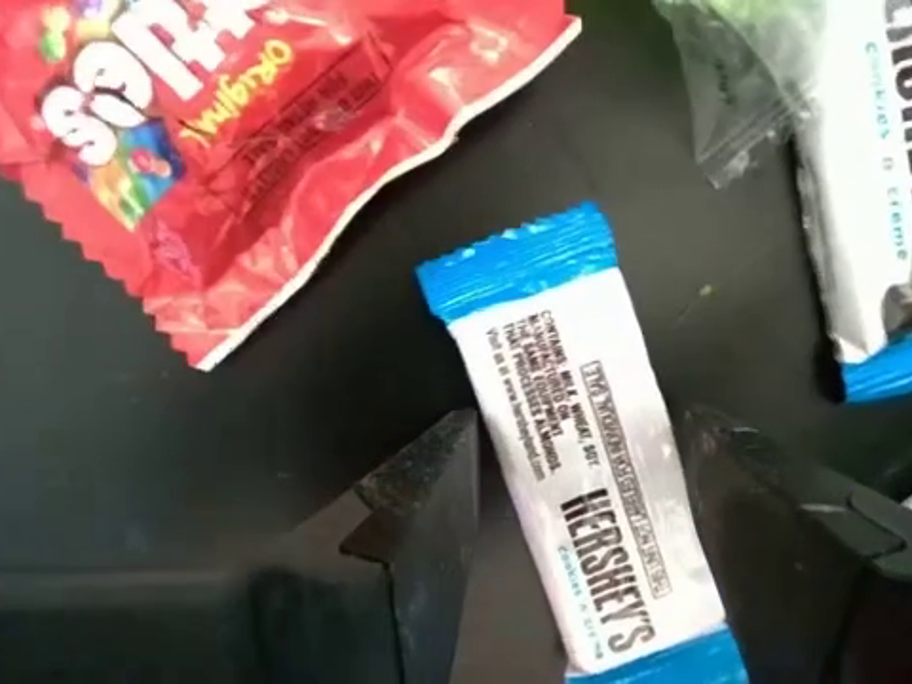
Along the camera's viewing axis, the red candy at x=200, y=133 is 9.2 centimeters out.
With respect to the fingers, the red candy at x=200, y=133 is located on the left.
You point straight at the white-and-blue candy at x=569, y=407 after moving 0.2 centimeters to the left and 0.8 centimeters up.
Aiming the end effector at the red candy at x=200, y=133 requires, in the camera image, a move up.
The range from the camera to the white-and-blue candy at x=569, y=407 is 10.4 centimeters.
